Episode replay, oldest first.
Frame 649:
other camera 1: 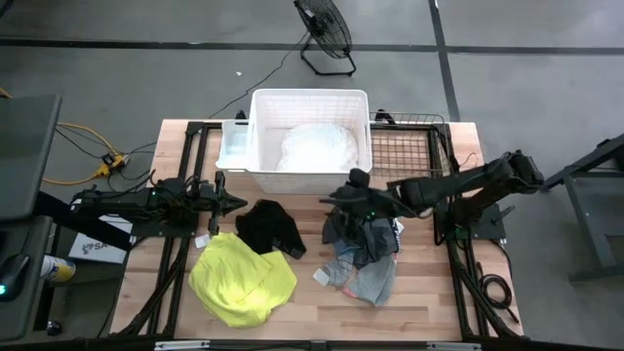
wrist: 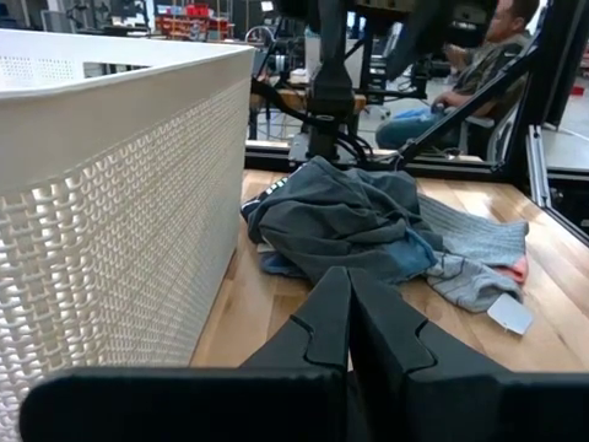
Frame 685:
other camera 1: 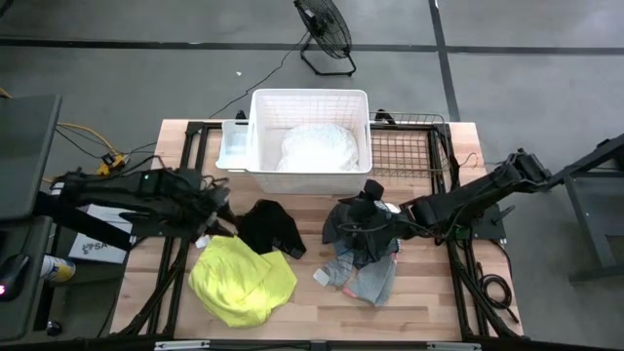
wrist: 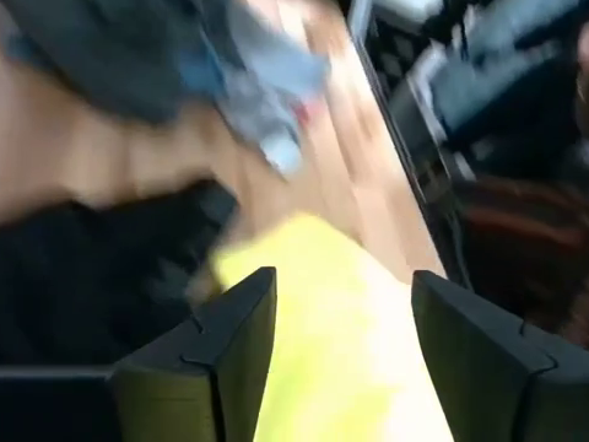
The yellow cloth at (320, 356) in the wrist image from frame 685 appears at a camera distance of 26 cm.
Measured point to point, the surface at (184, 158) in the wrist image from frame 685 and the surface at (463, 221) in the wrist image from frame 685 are 32 cm apart.
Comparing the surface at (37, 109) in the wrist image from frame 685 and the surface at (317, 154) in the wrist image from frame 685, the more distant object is the surface at (317, 154) in the wrist image from frame 685.
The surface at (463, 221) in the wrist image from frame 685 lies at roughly 46 cm from the camera.
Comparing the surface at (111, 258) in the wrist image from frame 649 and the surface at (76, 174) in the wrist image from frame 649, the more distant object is the surface at (111, 258) in the wrist image from frame 649.
